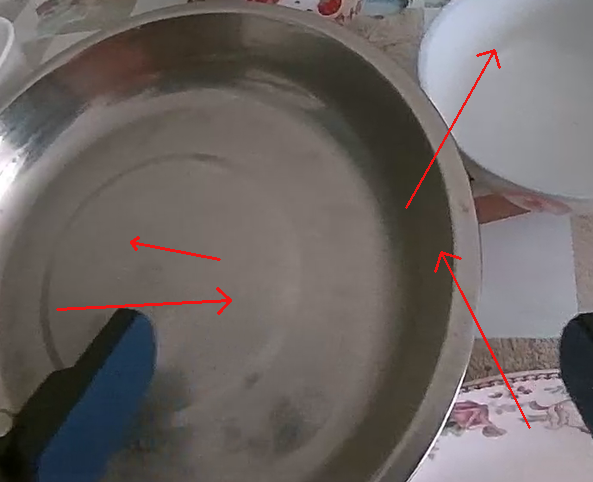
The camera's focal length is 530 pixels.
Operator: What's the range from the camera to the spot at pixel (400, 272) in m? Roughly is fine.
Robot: The camera is 0.17 m from the spot at pixel (400, 272).
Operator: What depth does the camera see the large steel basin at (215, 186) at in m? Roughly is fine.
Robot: The depth is 0.21 m.
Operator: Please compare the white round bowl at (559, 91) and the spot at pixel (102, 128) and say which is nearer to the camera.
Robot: The white round bowl at (559, 91), I think.
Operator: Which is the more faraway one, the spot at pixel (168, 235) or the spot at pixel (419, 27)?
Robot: The spot at pixel (419, 27) is deeper.
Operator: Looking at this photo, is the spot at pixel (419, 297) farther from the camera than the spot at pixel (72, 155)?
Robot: no
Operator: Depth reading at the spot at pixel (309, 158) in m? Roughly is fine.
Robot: That's 0.21 m.
